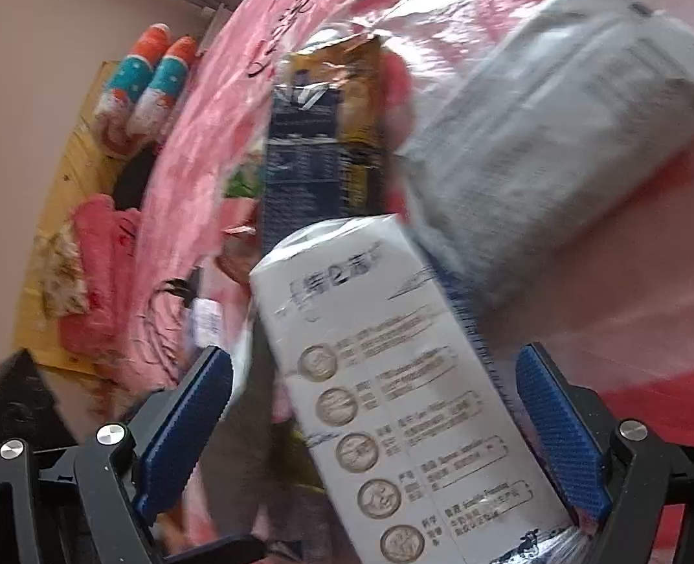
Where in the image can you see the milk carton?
(408,417)

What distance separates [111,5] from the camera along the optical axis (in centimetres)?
201.5

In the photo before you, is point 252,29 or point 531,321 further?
point 252,29

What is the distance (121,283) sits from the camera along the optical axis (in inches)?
60.90

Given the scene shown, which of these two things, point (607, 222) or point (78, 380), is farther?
point (78, 380)

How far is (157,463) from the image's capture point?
74 millimetres

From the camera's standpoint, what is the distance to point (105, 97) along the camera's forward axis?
5.259 feet

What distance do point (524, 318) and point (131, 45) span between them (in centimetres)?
304.1

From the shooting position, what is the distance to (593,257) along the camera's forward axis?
125 millimetres

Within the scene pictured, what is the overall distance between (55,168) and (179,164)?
1288mm

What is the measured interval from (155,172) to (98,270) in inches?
22.31

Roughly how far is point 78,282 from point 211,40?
1.680 m

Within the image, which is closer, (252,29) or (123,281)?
(252,29)

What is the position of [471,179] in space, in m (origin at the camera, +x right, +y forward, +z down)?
(0.051, 0.155, -0.042)

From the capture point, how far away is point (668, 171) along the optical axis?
0.340 ft

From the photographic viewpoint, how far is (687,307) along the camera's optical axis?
9.4 centimetres

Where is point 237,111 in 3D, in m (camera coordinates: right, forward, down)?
(-0.261, 0.847, -0.389)

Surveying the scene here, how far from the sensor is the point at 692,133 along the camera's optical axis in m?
0.089
